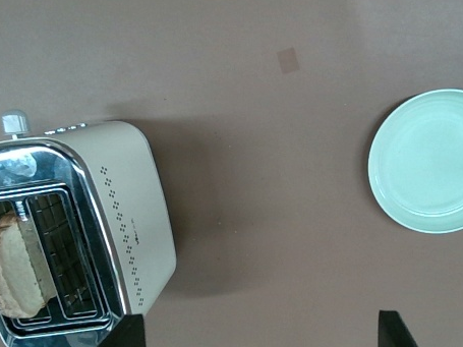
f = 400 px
### Poking the toaster seen at [83, 180] so it moves away from the image's vertical centre line: right or left side?
right

### From the camera's view, if the gripper moved a little leftward, would the space between it and the toaster seen at [83, 180] get smaller or larger?
smaller

